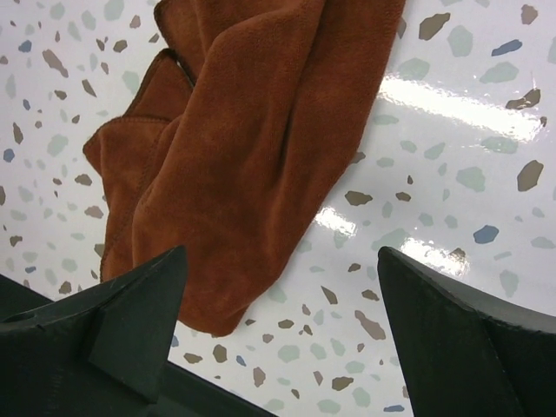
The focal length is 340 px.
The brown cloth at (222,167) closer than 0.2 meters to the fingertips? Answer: yes
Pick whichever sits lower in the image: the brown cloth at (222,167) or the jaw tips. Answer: the jaw tips
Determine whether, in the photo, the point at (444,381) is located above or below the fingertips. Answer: below
